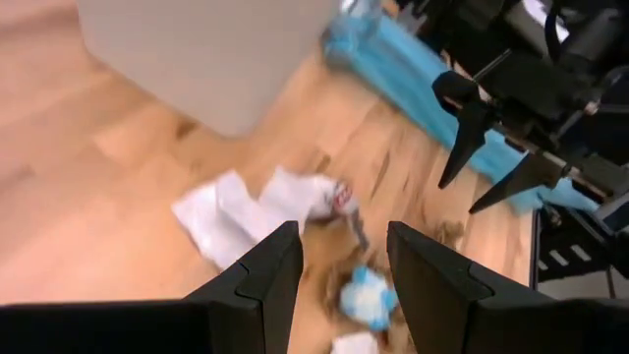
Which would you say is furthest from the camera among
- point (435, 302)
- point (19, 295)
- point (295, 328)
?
point (295, 328)

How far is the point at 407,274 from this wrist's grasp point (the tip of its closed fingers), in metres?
0.03

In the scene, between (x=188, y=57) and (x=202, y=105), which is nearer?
(x=188, y=57)

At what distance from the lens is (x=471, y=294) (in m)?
0.06

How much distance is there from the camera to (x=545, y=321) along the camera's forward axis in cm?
4.3

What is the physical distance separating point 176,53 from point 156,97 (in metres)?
0.07

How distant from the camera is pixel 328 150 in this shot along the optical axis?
40.6 centimetres

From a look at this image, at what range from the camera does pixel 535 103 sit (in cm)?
25.7

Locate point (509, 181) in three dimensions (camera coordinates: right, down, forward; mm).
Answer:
(175, 1, 288)

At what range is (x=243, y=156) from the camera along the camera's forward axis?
13.39 inches

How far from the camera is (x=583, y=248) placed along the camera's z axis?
67.9 cm

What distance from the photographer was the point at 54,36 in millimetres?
297

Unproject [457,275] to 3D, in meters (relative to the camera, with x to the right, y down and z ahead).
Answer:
(0.030, 0.020, 0.067)

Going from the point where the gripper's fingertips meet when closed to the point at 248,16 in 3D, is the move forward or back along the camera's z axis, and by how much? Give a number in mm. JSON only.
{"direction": "forward", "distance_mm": 117}

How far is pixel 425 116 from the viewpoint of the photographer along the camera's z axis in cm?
52.7

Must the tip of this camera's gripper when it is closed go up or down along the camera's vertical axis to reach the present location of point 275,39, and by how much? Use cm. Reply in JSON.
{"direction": "up", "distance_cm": 12.4}

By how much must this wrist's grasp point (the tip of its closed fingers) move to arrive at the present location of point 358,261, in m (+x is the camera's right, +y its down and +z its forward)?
(0.032, 0.063, 0.213)

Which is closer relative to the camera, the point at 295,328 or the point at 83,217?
the point at 83,217

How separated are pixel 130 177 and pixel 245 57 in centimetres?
14.4

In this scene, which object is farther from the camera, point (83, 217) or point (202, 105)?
point (202, 105)

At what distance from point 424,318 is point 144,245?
0.807ft

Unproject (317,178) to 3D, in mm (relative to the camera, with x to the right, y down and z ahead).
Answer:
(1, -2, 356)

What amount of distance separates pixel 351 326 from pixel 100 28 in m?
0.36

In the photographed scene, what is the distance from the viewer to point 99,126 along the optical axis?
0.28m

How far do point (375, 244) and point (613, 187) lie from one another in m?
0.22

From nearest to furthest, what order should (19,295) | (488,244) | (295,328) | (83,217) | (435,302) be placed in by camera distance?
(435,302) → (19,295) → (83,217) → (295,328) → (488,244)

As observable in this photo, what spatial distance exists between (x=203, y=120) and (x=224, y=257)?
14.2 centimetres
